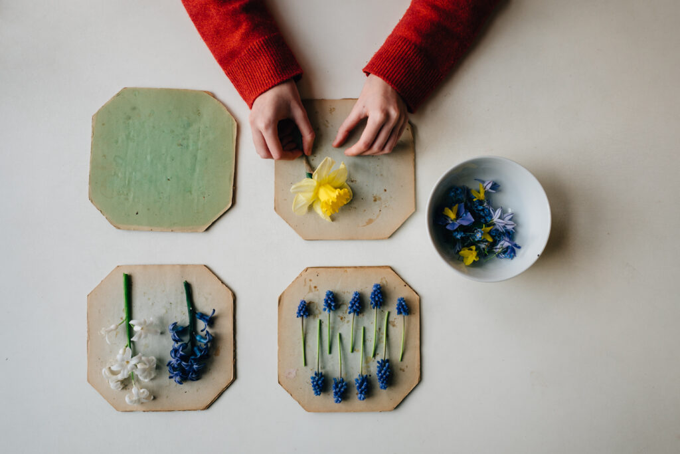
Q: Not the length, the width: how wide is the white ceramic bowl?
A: 6.7 inches.
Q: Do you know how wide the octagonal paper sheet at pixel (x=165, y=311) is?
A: 9.2 inches.
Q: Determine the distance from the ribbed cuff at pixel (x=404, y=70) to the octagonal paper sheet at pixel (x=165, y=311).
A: 18.8 inches.
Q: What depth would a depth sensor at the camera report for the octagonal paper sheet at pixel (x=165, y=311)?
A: 24.0 inches.
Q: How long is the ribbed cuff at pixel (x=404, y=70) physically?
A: 3.6 inches.
